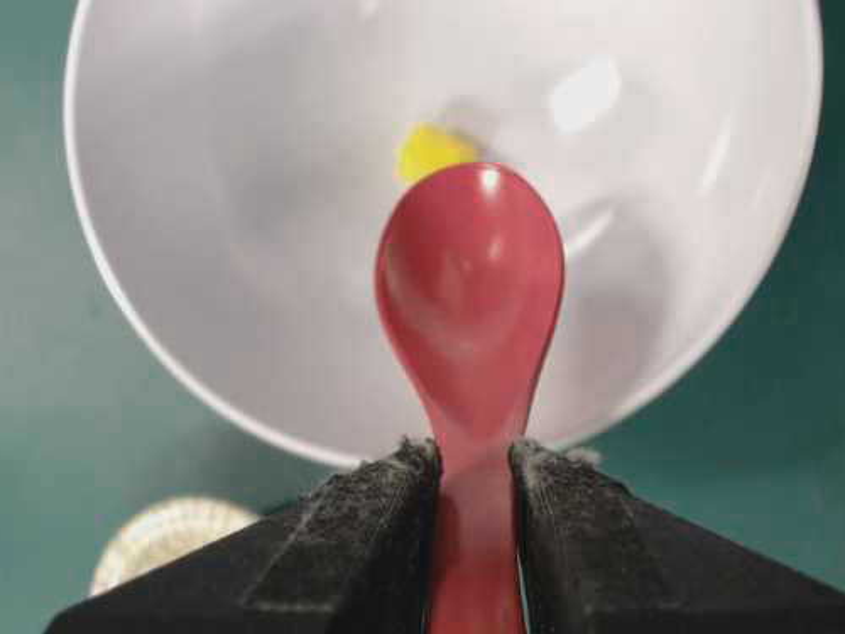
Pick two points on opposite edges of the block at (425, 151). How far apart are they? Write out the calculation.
Physical span: about 1.6 cm
Endpoints: (398, 161), (463, 138)
Span in the image = sqrt((463 - 398)^2 + (161 - 138)^2) = 69 px
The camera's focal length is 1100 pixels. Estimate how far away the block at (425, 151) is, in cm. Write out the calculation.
Depth = focal length * physical span / span in the image = 1100 * 1.6 / 69 = 25.5 cm
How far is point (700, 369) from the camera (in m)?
0.268
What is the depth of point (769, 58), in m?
0.205
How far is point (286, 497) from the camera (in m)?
0.293
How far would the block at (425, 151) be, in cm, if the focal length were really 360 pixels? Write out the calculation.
Depth = focal length * physical span / span in the image = 360 * 1.6 / 69 = 8.3 cm
